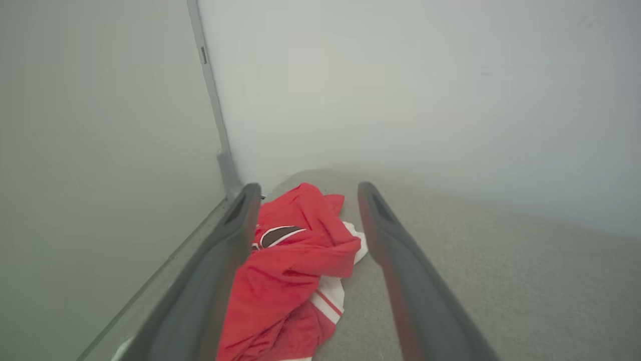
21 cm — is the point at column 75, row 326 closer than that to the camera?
no
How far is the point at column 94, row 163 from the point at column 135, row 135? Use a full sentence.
Measured point to point, the point at column 94, row 163 and the point at column 135, row 135 are 9.1 cm apart.
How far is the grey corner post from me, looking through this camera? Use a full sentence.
The camera sees the grey corner post at a depth of 71.5 cm.
